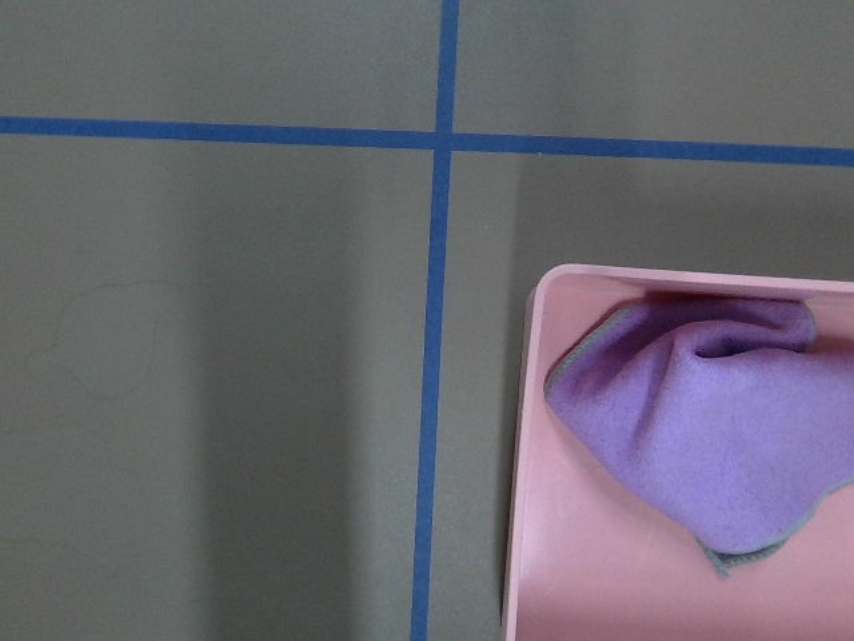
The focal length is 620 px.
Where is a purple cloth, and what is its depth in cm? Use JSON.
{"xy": [701, 399], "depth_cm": 29.6}
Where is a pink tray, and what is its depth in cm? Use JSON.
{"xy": [603, 568], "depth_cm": 37.1}
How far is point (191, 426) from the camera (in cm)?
37.5
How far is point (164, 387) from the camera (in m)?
0.37
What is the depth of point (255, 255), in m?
0.37
